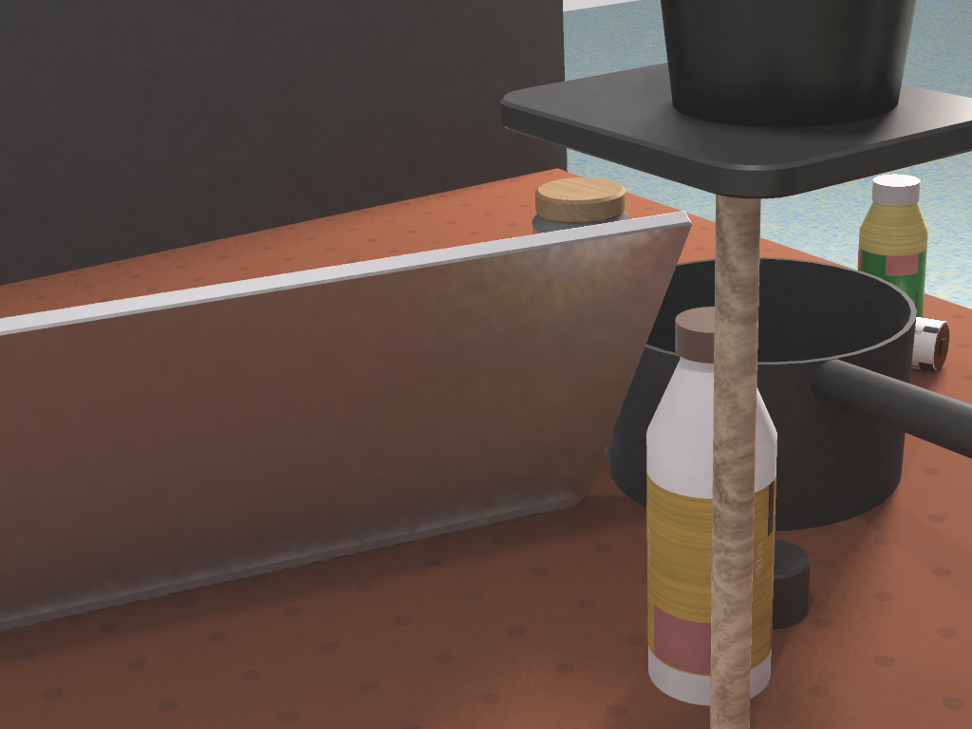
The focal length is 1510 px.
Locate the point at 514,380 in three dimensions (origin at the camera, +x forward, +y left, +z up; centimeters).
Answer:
(70.0, -1.3, -0.7)

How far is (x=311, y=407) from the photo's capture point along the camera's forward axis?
0.663 meters

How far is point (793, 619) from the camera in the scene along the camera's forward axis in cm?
69.8

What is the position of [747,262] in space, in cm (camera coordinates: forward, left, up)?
(41.8, -7.3, 2.8)

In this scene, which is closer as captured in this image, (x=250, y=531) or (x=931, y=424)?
(x=931, y=424)

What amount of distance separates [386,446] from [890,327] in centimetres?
31.3

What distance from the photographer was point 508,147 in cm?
144.6

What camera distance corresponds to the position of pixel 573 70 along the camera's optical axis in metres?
5.014

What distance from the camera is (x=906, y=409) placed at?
0.669 m

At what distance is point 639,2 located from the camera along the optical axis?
20.598 ft

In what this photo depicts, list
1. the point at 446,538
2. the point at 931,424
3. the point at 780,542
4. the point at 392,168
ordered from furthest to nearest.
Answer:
the point at 392,168 > the point at 446,538 > the point at 780,542 > the point at 931,424

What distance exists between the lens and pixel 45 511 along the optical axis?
2.166 ft

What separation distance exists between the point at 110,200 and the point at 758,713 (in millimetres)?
799

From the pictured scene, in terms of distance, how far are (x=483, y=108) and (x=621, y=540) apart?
72.0cm

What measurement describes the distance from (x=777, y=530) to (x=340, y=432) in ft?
0.805

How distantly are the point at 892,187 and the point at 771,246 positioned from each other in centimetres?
25.2

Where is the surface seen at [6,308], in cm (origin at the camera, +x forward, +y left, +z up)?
(117.2, 37.3, 4.4)

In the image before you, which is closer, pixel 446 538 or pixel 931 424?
pixel 931 424

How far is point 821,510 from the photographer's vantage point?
30.84 inches

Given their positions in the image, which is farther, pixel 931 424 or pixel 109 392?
pixel 931 424

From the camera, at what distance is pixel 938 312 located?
3.503 ft

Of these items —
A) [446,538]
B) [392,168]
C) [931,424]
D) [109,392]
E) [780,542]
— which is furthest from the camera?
[392,168]

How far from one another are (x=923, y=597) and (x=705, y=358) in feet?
0.670
